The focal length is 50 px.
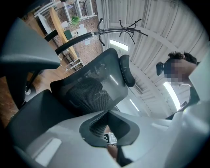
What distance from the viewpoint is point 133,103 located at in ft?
9.897

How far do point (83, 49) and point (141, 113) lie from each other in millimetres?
5632

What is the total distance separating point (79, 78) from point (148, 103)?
3623 millimetres

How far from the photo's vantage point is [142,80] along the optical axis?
6.142 feet

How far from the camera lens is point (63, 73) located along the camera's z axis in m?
1.304

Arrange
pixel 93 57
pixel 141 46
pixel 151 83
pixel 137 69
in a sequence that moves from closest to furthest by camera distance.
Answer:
pixel 141 46, pixel 151 83, pixel 137 69, pixel 93 57

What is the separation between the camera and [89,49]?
226.7 cm

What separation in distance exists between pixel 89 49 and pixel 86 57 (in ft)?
1.593

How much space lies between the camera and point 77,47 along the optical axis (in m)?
1.880

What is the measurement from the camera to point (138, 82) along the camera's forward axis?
244.2 cm

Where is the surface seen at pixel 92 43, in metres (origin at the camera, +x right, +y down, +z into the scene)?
(-0.708, -2.209, 2.107)

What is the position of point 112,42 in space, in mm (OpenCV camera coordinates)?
(254, -1845, 1733)

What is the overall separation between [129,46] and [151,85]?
1936 mm

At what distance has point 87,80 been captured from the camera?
273 mm

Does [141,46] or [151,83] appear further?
[151,83]

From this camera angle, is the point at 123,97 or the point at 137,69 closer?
the point at 123,97

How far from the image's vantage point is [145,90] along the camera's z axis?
7.143 ft

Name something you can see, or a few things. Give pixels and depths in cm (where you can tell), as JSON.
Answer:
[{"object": "backrest", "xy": [92, 88], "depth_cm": 29.9}, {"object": "coat rack", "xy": [124, 28]}]
